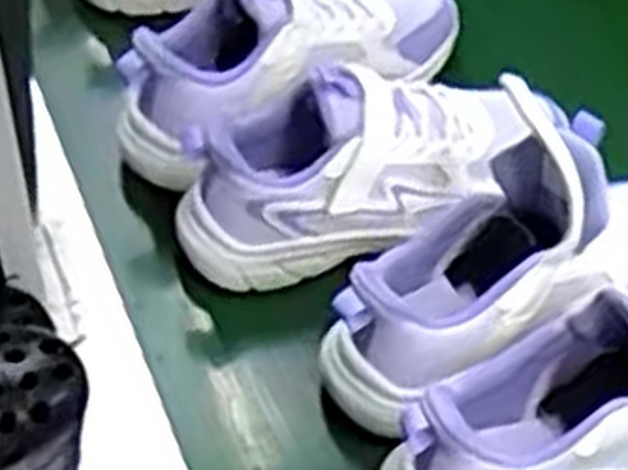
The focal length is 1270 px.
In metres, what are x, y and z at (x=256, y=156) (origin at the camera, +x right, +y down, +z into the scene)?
(-0.036, -0.049, 0.794)

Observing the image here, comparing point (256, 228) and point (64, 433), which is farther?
point (256, 228)

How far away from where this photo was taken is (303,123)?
776 mm

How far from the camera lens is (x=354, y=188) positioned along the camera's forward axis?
752mm

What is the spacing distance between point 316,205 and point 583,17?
36.1 cm

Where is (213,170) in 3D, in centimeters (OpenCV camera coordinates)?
(-5.8, -3.8, 74.4)

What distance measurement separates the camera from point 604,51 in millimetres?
979

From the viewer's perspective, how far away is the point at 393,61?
86.7 cm

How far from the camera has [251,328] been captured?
80.5cm

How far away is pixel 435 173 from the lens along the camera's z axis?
0.782 metres

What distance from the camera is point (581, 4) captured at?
3.286 ft

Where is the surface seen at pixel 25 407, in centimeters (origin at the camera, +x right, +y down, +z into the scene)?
(-12.2, 7.2, 55.5)

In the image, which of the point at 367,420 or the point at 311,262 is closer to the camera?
the point at 367,420

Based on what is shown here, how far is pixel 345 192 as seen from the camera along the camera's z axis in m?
0.750

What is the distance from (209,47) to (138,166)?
0.091 m

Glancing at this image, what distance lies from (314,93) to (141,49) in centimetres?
11.7

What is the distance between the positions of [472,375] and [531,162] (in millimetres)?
124

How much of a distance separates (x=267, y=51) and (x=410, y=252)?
0.170 m

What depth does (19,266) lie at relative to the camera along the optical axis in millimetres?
708

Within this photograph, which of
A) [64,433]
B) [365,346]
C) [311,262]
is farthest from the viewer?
[311,262]

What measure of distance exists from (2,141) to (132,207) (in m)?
0.228

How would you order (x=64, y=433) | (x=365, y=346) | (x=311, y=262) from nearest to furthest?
(x=64, y=433), (x=365, y=346), (x=311, y=262)
